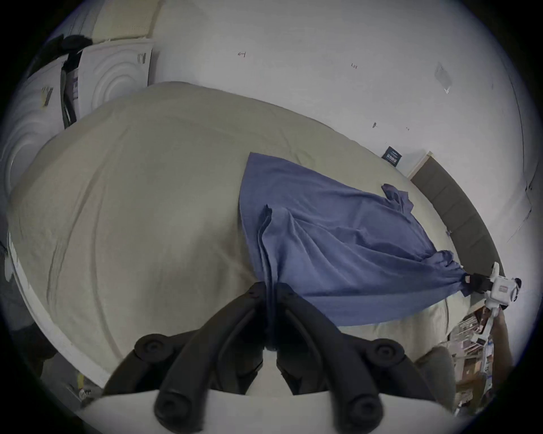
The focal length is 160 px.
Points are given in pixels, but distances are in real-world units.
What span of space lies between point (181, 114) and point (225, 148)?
0.771ft

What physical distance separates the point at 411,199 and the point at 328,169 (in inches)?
24.36

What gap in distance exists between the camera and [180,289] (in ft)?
0.424

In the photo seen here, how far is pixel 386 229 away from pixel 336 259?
190 millimetres

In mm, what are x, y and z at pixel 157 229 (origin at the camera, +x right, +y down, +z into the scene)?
(-133, 14, 156)

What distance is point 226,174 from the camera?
249 mm

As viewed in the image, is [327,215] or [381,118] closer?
[327,215]

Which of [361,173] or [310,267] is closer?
[310,267]

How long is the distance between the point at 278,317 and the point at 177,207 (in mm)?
175

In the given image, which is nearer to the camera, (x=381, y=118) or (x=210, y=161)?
(x=210, y=161)

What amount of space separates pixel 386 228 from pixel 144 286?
42.4cm

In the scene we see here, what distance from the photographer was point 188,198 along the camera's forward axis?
19.6 cm

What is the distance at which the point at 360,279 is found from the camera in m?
0.194

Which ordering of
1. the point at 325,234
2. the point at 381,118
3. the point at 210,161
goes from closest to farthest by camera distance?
the point at 325,234
the point at 210,161
the point at 381,118

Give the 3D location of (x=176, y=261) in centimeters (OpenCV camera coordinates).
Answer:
(-10.0, 4.5, 14.4)

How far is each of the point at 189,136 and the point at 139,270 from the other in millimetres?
282

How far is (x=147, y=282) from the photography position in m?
0.119

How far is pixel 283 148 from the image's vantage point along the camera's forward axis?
0.382 m

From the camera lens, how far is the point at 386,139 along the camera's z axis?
924 mm

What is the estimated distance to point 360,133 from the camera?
3.055ft

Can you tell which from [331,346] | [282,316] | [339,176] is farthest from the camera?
[339,176]

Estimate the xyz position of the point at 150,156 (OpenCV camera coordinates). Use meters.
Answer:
(-0.216, -0.109, 0.217)

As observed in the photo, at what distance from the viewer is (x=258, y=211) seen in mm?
221
